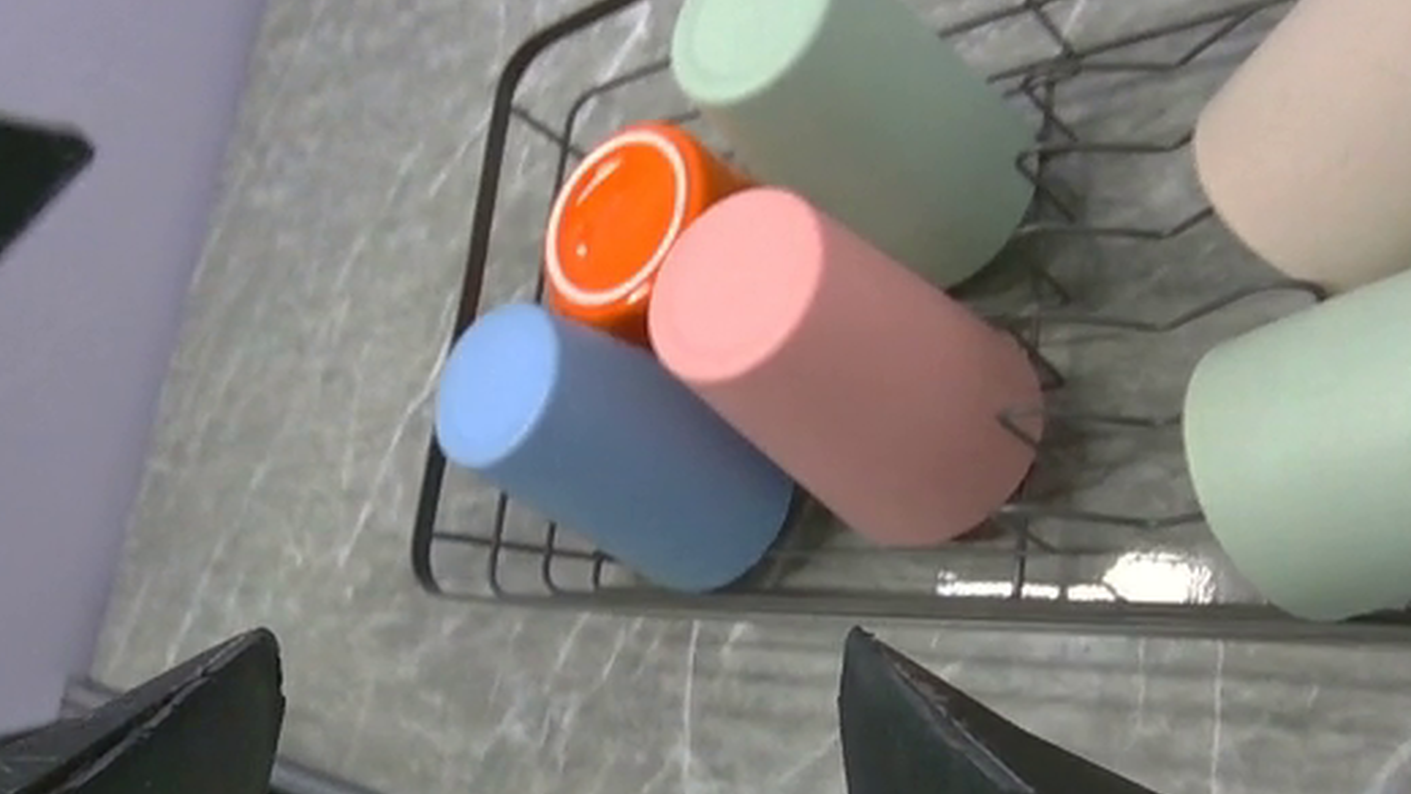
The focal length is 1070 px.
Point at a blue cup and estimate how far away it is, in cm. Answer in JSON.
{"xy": [561, 411], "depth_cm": 34.9}
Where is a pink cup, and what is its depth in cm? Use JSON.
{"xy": [857, 376], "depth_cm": 30.3}
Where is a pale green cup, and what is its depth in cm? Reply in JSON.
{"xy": [1311, 425], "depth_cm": 23.9}
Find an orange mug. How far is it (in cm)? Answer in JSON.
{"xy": [634, 194], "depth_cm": 40.5}
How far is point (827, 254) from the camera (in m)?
0.289
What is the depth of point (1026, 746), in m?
0.101
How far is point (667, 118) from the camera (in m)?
0.561
